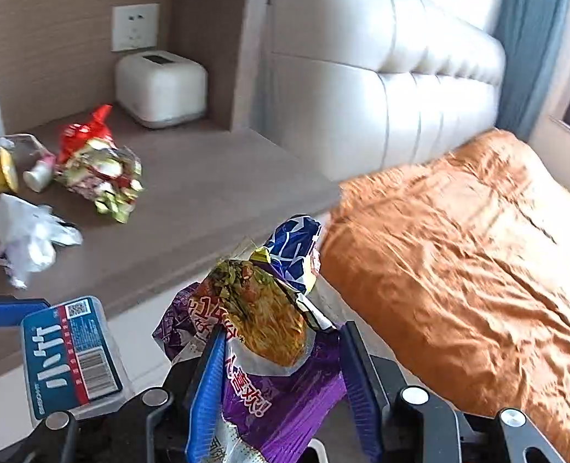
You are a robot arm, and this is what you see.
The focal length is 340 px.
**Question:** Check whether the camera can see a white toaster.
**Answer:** Yep.

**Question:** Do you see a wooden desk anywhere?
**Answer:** Yep.

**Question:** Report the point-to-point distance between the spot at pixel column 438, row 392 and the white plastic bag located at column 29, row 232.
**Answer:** That's roughly 28.2 inches.

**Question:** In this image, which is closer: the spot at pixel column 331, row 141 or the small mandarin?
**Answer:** The camera can't see the small mandarin from here.

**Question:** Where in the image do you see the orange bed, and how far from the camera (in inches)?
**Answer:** column 505, row 276, 30.1 inches

